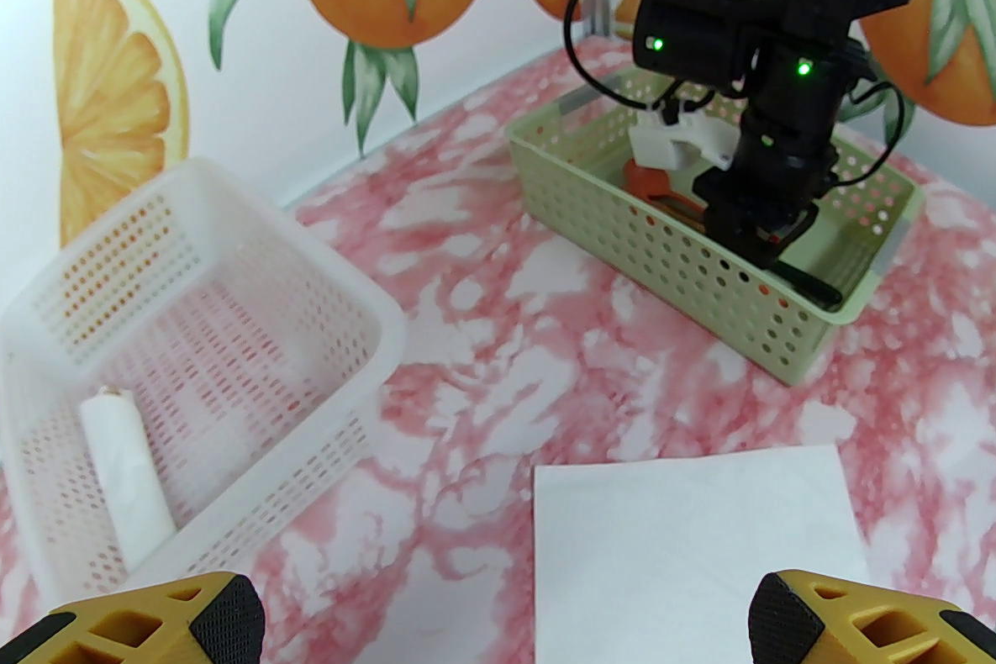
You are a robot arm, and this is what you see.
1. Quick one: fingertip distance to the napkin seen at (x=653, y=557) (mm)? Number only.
232
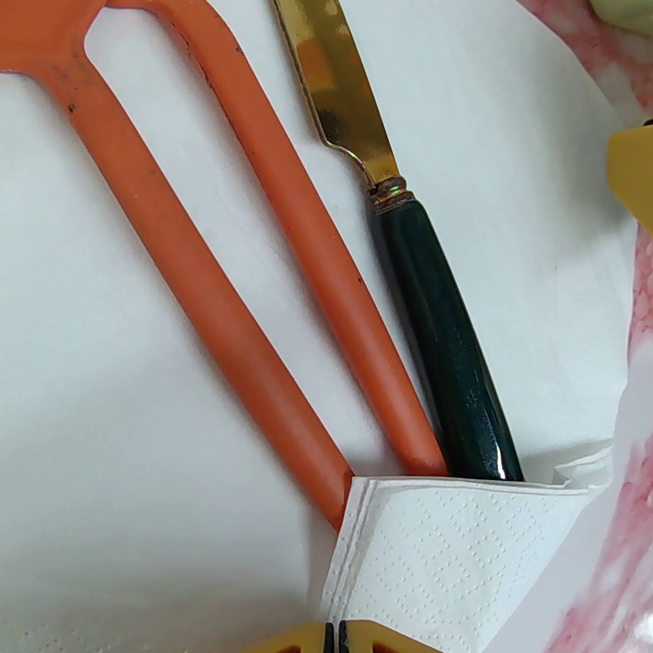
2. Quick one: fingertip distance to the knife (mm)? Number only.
45
